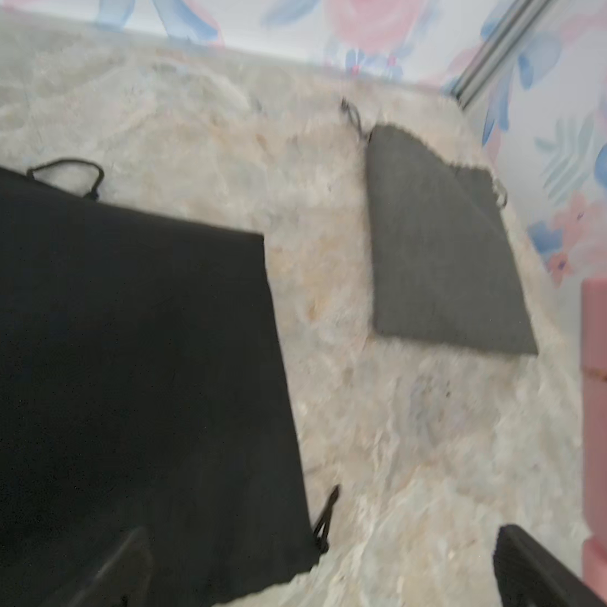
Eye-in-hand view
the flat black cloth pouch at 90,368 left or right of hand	Left.
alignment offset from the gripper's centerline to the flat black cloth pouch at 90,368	0.139 m to the left / 0.030 m down.
